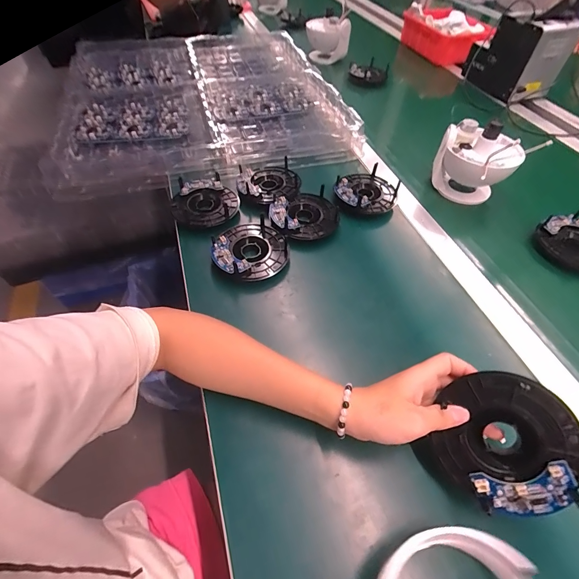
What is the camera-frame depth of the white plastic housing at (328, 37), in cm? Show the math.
Opposite edges: (328, 17), (328, 64)
True size across the view ~ 13.7 cm
Size in the image = 64 - 17 = 47 px
Focal length ~ 320 px
Distance from the camera = focal length * true size / size in the image = 320 * 13.7 / 47 = 93.3 cm
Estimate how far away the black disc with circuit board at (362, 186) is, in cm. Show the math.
Opposite edges: (333, 188), (398, 188)
True size across the view ~ 10.7 cm
Size in the image = 398 - 333 = 65 px
Distance from the camera = focal length * true size / size in the image = 320 * 10.7 / 65 = 52.7 cm
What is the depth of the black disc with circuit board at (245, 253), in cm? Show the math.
Opposite edges: (210, 250), (288, 249)
True size across the view ~ 10.6 cm
Size in the image = sqrt((288 - 210)**2 + (250 - 249)**2) = 78 px
Distance from the camera = focal length * true size / size in the image = 320 * 10.6 / 78 = 43.5 cm
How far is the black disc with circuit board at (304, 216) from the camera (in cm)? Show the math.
Opposite edges: (280, 231), (336, 206)
True size across the view ~ 9.1 cm
Size in the image = sqrt((336 - 280)**2 + (231 - 206)**2) = 61 px
Distance from the camera = focal length * true size / size in the image = 320 * 9.1 / 61 = 47.7 cm
